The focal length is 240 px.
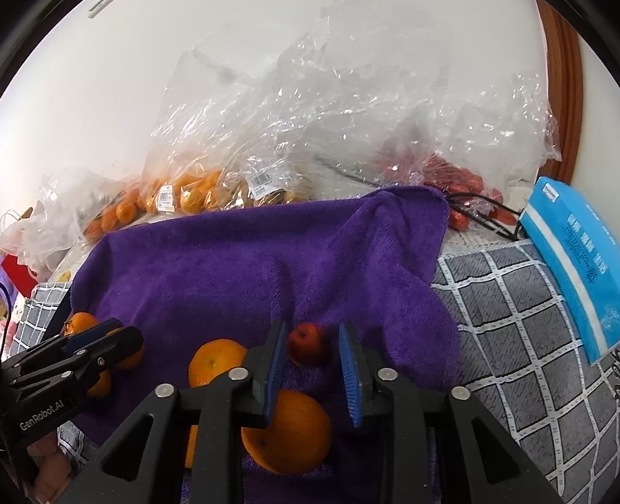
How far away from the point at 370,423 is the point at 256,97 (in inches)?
12.66

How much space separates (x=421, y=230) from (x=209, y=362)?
0.588 feet

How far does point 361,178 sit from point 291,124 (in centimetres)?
8.6

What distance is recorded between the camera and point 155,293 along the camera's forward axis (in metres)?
0.189

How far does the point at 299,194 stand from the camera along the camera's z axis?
24.9 cm

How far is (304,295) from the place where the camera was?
16.3 cm

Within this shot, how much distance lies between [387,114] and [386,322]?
0.520ft

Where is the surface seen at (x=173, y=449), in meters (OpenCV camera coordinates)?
(-0.039, 0.054, 0.043)

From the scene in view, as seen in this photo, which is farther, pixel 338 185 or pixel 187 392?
pixel 338 185

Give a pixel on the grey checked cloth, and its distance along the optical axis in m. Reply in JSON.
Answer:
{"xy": [514, 333], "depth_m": 0.114}

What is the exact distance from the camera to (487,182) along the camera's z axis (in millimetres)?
220

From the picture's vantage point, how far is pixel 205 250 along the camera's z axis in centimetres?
22.2

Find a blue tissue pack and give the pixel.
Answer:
(574, 257)

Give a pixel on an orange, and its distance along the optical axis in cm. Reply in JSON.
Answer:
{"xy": [292, 437], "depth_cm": 7.4}

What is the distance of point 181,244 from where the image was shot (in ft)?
0.741

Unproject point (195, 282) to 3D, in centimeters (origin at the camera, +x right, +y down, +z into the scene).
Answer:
(-9.8, 2.6, 19.3)

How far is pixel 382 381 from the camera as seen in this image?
0.231ft

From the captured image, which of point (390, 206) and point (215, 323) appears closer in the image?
point (215, 323)

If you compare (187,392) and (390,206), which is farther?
(390,206)

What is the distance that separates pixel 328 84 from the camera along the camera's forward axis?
0.168 m

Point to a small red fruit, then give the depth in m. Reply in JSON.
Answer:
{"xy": [305, 342], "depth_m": 0.120}
